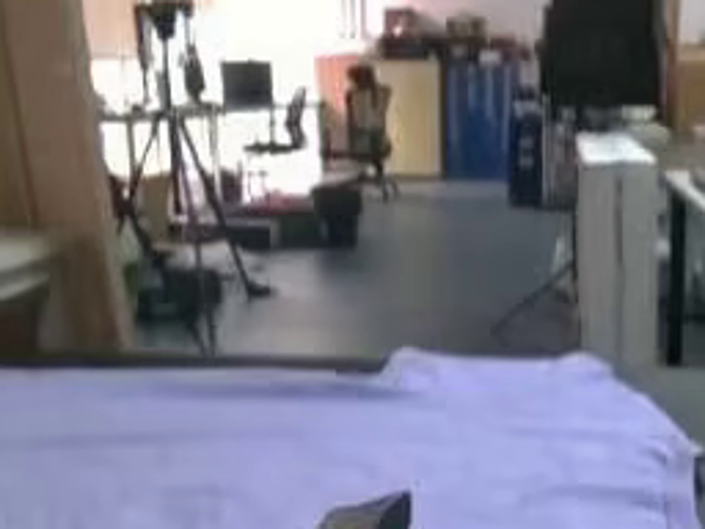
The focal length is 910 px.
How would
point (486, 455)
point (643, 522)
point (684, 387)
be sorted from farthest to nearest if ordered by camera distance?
1. point (684, 387)
2. point (486, 455)
3. point (643, 522)

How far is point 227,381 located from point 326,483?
4.08 inches

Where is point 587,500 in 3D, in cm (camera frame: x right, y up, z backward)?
(9.6, -9.7, -35.9)

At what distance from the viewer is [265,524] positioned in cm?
37.1

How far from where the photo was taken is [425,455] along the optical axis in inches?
15.88

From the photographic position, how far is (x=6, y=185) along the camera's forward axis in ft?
4.735

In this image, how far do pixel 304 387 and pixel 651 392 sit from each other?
174 millimetres

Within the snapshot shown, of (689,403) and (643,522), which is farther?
(689,403)

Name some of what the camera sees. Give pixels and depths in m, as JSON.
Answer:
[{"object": "shirt", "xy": [122, 519], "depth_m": 0.385}]

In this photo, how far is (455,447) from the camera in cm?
40.5

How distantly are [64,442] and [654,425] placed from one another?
26.8cm

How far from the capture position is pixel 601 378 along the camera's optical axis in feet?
1.454

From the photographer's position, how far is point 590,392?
43.2cm

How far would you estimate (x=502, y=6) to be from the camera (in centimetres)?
452.2

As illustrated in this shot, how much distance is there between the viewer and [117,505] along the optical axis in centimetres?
39.3

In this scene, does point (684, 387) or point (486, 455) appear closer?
point (486, 455)

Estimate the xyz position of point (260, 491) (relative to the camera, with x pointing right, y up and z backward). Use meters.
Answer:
(-0.037, -0.095, -0.393)

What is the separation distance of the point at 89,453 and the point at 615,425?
23.6cm
